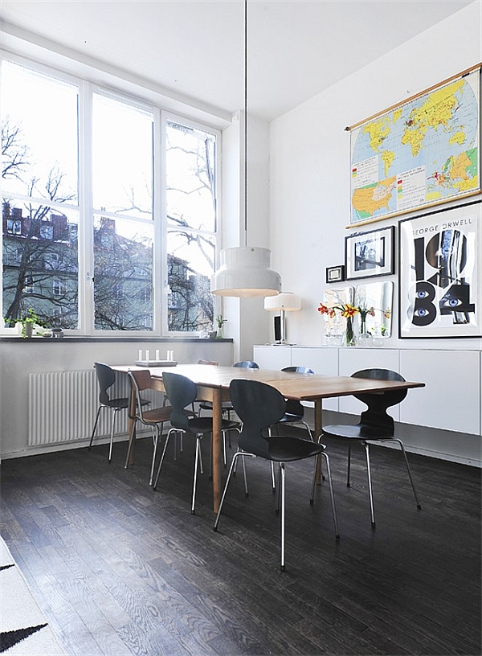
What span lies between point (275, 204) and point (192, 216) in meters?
1.09

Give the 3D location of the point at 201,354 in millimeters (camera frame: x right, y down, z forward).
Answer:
(-483, 317, 5434)

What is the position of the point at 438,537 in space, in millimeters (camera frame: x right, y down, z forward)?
(1046, 1110, 2371)

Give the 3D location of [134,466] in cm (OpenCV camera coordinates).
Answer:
(-89, 116, 375)

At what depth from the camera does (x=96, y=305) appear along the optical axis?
15.8 ft

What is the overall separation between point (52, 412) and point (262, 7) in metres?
4.10

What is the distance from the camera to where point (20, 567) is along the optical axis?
6.77ft

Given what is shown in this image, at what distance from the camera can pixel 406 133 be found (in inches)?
167

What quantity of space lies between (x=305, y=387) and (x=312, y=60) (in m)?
3.71

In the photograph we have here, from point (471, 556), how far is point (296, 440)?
101cm

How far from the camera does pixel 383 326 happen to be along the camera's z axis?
438 centimetres

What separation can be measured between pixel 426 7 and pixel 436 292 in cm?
245

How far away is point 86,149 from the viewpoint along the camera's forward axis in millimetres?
4773

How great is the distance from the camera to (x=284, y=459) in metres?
2.20

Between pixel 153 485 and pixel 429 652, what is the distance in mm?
2144

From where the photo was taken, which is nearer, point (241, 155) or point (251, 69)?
point (251, 69)

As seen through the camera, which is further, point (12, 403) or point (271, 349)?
point (271, 349)

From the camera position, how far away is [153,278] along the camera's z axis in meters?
5.30

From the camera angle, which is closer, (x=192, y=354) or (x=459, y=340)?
(x=459, y=340)

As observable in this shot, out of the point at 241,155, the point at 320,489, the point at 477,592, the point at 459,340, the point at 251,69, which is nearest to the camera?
the point at 477,592

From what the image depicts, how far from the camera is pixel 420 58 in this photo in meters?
4.18

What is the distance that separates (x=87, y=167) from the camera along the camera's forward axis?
4.78 m

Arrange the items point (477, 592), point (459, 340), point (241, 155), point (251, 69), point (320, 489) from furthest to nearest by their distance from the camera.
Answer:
point (241, 155), point (251, 69), point (459, 340), point (320, 489), point (477, 592)
